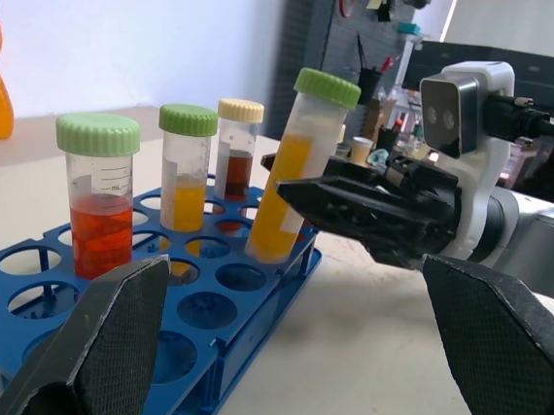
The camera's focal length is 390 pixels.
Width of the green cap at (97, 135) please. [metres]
The width of the green cap at (97, 135) is 0.033 m.
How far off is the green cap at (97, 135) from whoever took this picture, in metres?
The green cap at (97, 135) sits 0.156 m from the camera.
